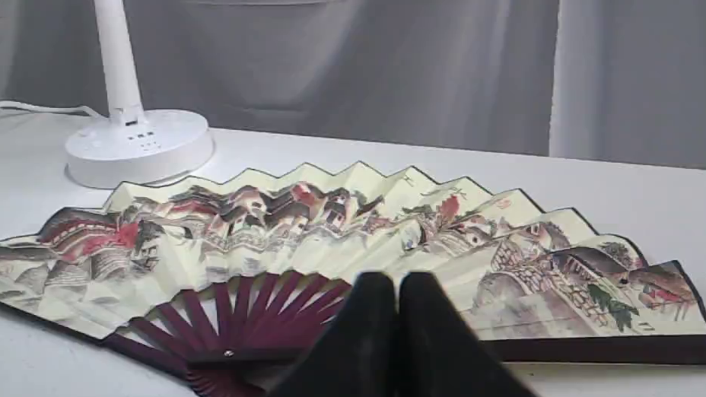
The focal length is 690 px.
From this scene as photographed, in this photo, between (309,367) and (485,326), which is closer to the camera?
(309,367)

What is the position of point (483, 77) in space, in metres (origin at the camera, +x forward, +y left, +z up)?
(1.291, -0.249, 0.230)

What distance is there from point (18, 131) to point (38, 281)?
1.328ft

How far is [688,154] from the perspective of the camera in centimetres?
111.6

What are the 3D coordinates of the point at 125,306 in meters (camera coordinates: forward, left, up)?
(0.510, 0.161, -0.077)

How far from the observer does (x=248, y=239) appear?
58.3 cm

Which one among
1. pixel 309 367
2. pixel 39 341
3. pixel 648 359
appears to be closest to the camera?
pixel 309 367

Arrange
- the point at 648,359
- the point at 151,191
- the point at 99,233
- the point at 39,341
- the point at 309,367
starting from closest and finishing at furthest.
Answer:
the point at 309,367 < the point at 648,359 < the point at 39,341 < the point at 99,233 < the point at 151,191

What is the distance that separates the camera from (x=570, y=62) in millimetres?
1172

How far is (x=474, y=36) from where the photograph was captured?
1.267 meters

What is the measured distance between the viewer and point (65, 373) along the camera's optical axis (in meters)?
0.456

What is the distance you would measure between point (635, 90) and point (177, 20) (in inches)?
44.30

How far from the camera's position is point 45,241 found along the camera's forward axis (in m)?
0.603

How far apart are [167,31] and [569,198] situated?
139.9 cm

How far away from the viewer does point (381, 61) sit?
1435 mm

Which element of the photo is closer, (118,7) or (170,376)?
(170,376)

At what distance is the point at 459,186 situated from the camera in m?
0.638

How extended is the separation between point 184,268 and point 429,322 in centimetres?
47.7

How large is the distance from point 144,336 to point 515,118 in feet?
3.137

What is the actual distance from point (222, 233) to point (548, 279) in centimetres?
27.4

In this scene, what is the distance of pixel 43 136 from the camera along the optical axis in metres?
0.859

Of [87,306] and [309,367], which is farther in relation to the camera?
[87,306]

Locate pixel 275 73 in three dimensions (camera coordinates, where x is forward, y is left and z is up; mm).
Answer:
(1632, 184, 296)
